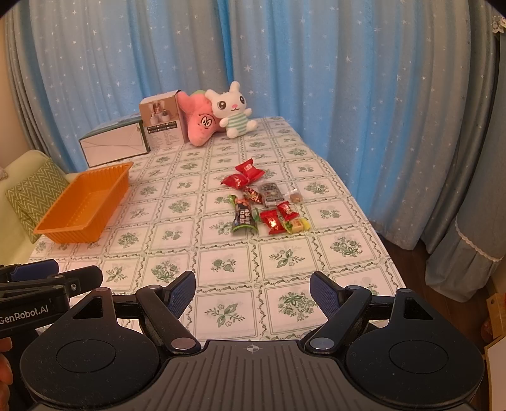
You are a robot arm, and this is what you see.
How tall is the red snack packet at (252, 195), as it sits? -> The red snack packet at (252, 195) rises 3 centimeters from the table.
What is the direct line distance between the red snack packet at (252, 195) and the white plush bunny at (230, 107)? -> The 3D distance between the red snack packet at (252, 195) and the white plush bunny at (230, 107) comes to 39 centimeters.
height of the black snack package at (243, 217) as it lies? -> In this pose, the height of the black snack package at (243, 217) is 2 centimeters.
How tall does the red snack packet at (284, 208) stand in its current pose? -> The red snack packet at (284, 208) stands 2 centimeters high.
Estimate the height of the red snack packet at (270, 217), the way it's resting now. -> As it sits, the red snack packet at (270, 217) is 2 centimeters tall.
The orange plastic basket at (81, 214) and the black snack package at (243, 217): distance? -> The orange plastic basket at (81, 214) and the black snack package at (243, 217) sit about 47 centimeters from each other.
